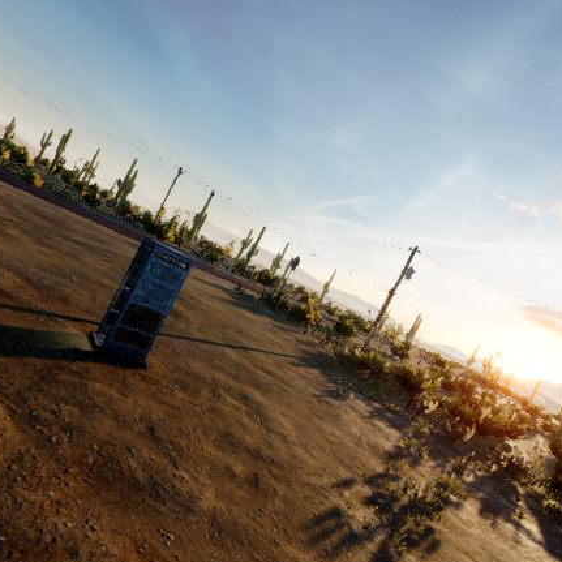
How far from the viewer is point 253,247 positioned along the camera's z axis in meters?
64.4

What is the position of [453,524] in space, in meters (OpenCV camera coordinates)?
(4.00, 5.69, 9.82)

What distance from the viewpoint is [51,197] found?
32153mm

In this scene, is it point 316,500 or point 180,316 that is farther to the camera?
point 180,316

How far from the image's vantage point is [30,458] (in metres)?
5.02

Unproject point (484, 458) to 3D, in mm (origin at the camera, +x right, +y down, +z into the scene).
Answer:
(9170, 8035, 19060)

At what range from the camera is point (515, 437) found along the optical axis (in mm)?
27288

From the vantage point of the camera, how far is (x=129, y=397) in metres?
7.82

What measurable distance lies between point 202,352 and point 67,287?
15.0 feet

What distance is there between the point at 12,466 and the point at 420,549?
7.08 m

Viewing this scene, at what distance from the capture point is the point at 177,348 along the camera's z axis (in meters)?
12.3

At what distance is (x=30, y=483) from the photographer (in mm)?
4637

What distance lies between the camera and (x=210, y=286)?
28.4 metres

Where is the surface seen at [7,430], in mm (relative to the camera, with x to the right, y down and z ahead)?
(-3510, 1925, 5283)

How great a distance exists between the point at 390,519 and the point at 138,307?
6.81 m

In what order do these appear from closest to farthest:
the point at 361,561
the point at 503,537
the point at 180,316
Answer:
the point at 361,561 < the point at 503,537 < the point at 180,316

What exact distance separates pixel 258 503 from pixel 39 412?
3594mm

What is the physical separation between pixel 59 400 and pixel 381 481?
7.55 meters

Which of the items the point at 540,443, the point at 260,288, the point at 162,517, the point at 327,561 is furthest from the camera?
the point at 260,288

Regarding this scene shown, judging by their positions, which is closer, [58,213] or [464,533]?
[464,533]

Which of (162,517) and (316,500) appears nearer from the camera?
(162,517)

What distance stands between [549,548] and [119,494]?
12245mm

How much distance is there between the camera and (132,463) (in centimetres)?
594
